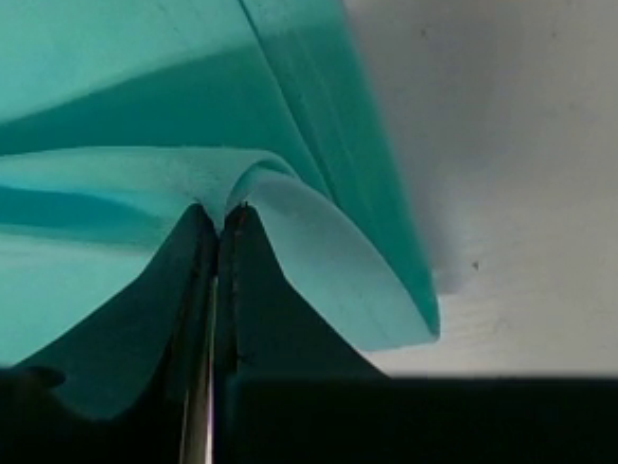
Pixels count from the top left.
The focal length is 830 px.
Operator: Where along the depth axis is the spot at [388, 219], counting from the camera? Use millimeters. Tell me briefly.
Robot: Close to 212 mm.
Operator: Determine whether the spot at [612, 70] is positioned at a distance of less than 300 mm from the camera. Reply YES or NO.
Robot: YES
Operator: How much greater is the camera distance to the spot at [430, 295] than to the spot at [219, 24]? Use millimeters. Tell me briefly.
Robot: My estimate is 60 mm.
Operator: Which one is deeper in the image, the spot at [130, 348] or the spot at [358, 1]? Tell me briefly.
Robot: the spot at [358, 1]
Operator: What distance separates the spot at [568, 248] from the camera? Use millimeters. Tell me briefly.
Robot: Approximately 217 mm.
Operator: What's the length of the vector from the spot at [568, 248] to the spot at [430, 295]? Use millimeters. Tell me briefly.
Robot: Around 39 mm, point to point.
